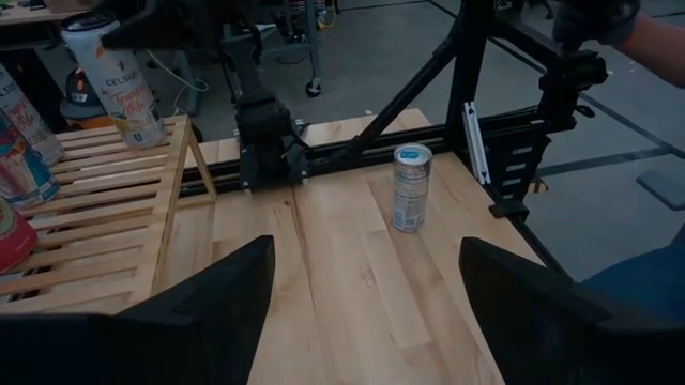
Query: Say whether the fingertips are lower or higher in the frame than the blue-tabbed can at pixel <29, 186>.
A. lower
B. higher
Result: A
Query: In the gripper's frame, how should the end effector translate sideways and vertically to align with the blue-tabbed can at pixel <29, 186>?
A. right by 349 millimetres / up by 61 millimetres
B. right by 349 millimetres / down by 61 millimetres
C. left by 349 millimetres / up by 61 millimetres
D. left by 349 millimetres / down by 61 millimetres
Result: D
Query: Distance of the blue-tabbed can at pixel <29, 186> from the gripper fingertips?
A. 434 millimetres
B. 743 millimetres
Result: A
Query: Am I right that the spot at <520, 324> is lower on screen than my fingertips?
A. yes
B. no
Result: A
